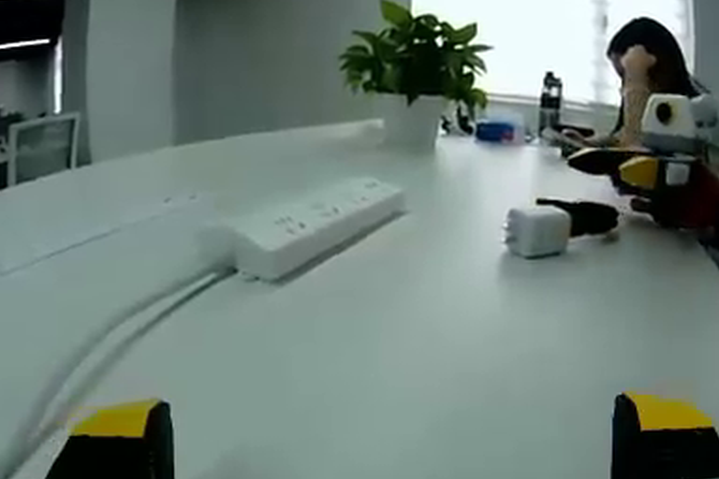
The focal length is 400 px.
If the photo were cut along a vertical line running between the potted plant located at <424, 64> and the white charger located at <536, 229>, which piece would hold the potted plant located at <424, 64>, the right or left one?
left

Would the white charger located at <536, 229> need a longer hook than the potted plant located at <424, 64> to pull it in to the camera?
no

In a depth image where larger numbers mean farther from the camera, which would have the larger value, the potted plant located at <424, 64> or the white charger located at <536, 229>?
the potted plant

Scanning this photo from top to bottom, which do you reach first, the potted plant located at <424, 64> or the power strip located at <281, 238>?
the potted plant

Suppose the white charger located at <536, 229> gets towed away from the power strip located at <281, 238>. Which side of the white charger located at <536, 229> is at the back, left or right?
left

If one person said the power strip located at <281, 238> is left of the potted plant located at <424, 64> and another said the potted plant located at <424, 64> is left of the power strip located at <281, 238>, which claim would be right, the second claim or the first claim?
the first claim

